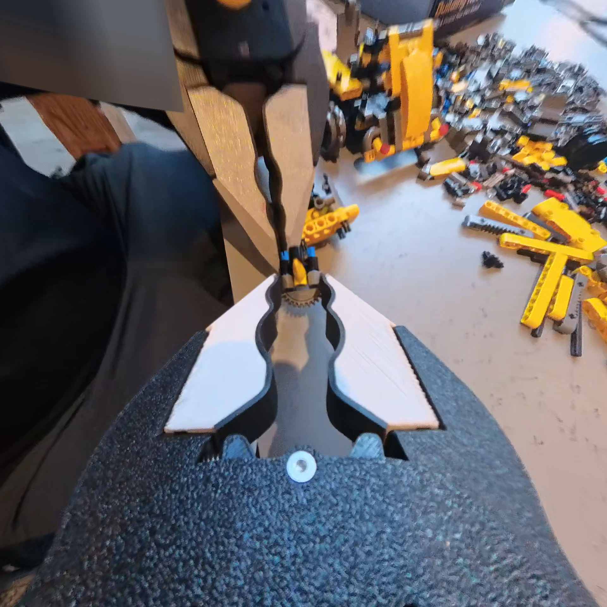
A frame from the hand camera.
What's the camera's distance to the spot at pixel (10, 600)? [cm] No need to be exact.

The camera sees the spot at pixel (10, 600) at a depth of 14 centimeters.

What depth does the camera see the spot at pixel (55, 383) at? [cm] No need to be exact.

The spot at pixel (55, 383) has a depth from the camera of 21 centimeters.

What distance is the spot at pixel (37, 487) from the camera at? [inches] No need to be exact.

Seen from the camera, the spot at pixel (37, 487) lies at a depth of 8 inches.

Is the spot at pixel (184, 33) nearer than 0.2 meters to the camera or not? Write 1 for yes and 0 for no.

1

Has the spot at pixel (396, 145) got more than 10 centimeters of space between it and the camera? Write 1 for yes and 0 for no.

1

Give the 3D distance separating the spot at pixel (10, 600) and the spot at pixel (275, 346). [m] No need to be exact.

The actual distance between the spot at pixel (10, 600) and the spot at pixel (275, 346) is close to 0.20 meters.

